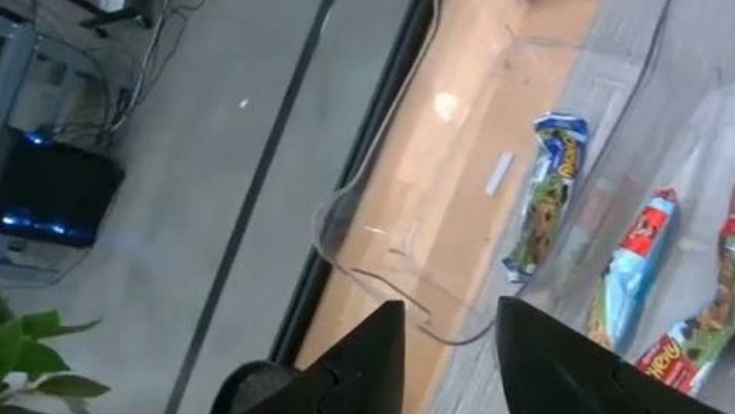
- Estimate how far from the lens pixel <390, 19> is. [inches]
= 69.3
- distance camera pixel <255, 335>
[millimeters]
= 1749
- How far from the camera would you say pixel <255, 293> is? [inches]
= 71.1
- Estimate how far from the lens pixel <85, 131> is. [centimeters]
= 288.7
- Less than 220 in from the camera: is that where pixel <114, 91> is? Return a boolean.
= True
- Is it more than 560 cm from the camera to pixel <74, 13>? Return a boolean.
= False
